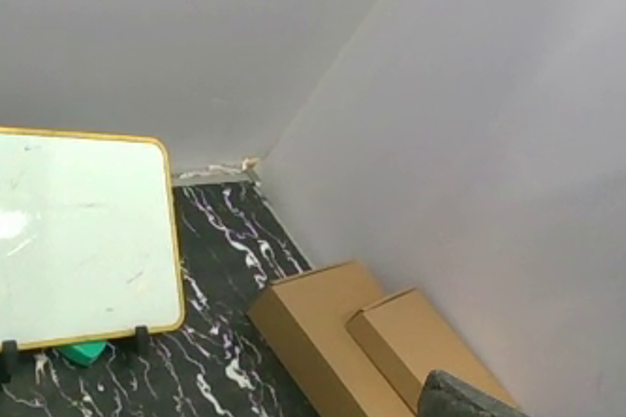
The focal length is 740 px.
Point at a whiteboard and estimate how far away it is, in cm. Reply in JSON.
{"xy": [36, 237], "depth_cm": 71.1}
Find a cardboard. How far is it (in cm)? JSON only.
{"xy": [399, 331], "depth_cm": 88.1}
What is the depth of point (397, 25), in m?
0.958
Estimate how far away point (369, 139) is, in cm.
101.2
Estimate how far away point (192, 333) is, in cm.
85.0
